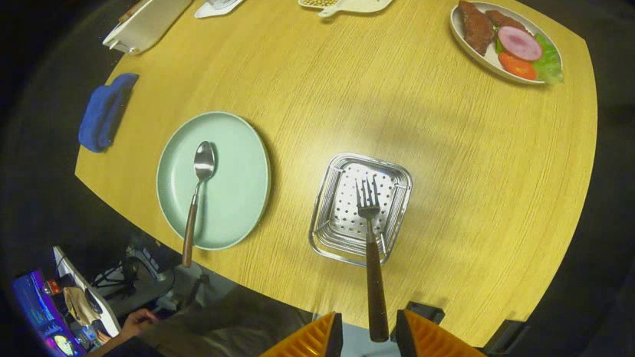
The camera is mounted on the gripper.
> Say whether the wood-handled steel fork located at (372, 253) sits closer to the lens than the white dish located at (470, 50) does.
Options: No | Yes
Yes
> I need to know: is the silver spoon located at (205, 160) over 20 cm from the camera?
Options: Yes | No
Yes
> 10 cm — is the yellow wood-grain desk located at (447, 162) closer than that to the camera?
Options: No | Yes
No
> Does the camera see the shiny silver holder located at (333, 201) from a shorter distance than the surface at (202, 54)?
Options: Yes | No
Yes
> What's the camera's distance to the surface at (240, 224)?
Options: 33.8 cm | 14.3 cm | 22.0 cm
33.8 cm
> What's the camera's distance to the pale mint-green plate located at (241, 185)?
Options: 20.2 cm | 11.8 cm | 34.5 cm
34.5 cm
